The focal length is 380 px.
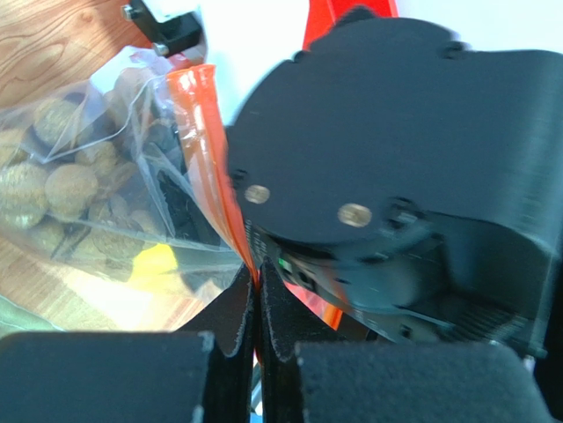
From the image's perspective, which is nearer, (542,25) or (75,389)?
(75,389)

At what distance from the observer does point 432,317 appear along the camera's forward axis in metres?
0.112

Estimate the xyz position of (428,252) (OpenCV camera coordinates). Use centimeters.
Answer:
(3.3, 0.9, 8.7)

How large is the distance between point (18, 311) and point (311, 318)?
0.724 ft

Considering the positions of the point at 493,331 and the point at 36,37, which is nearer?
the point at 493,331

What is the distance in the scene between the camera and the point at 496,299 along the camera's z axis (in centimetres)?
9.4

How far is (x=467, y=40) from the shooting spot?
47.0 centimetres

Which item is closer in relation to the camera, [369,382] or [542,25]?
[369,382]

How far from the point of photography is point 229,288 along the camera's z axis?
10.7 cm

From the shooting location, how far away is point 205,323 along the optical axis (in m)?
0.083

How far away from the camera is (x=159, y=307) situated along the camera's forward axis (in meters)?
0.353

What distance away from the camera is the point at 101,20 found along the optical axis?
30.6 centimetres

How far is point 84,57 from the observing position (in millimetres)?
298

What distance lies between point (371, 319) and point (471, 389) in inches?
4.11

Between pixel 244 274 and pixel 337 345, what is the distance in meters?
0.090

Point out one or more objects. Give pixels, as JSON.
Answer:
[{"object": "zip-top bag", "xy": [55, 185]}]

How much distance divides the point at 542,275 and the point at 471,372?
0.057 metres

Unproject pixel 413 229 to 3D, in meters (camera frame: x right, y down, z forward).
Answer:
(0.027, 0.004, 0.080)
